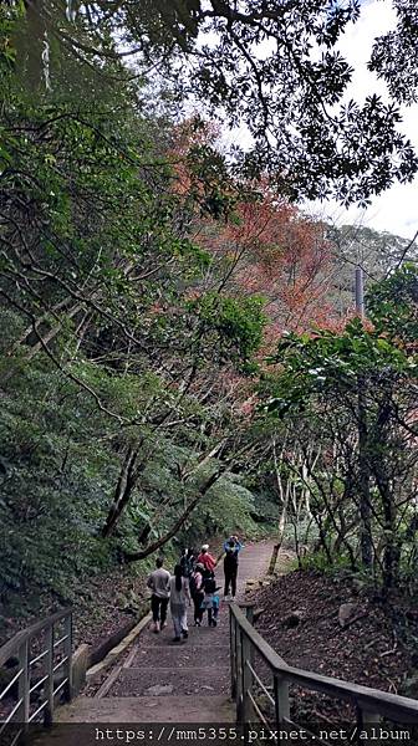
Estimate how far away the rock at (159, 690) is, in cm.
631.8
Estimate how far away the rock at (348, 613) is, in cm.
670.9
